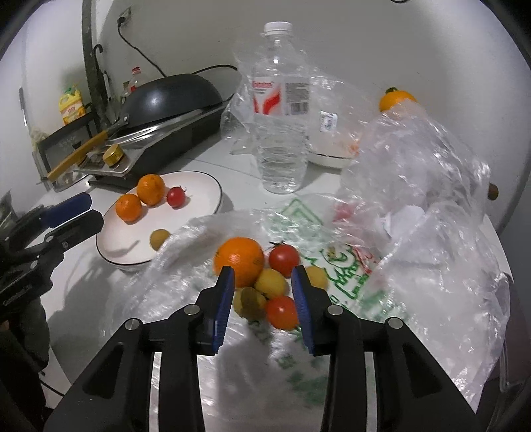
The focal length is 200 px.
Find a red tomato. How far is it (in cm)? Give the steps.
Pixel: (176, 196)
Edge pixels: (168, 205), (184, 189)
Span in pixels = sqrt((184 - 168)^2 + (205 - 189)^2) = 23 px
True span ≈ 2.9 cm
Distance = focal length * true span / span in pixels = 200 * 2.9 / 23 = 25.2 cm
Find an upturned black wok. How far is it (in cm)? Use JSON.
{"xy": [169, 96], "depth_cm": 36.7}
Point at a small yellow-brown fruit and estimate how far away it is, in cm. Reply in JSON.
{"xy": [159, 238], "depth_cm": 18.5}
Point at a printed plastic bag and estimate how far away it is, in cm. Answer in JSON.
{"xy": [345, 266], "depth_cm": 18.1}
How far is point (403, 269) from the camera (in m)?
0.141
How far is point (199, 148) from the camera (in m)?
0.448
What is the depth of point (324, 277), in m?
0.155
